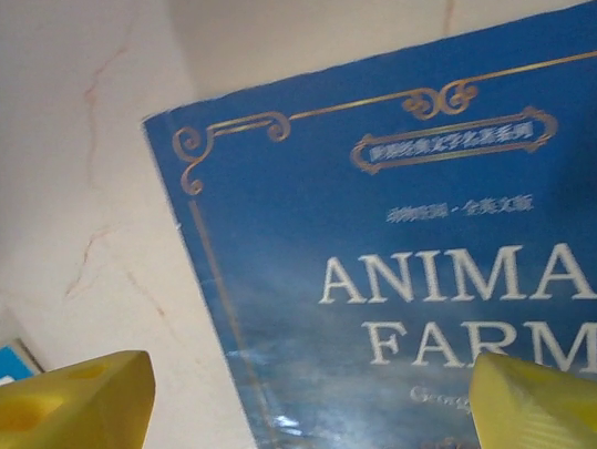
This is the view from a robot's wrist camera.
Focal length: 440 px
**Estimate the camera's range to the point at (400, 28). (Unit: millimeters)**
94mm

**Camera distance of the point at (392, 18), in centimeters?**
9.4cm

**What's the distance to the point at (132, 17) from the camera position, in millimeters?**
115mm

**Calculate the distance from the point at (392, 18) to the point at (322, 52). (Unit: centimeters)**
1.8cm

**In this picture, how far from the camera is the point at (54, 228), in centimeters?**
15.7cm

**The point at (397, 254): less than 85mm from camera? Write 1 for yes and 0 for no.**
0

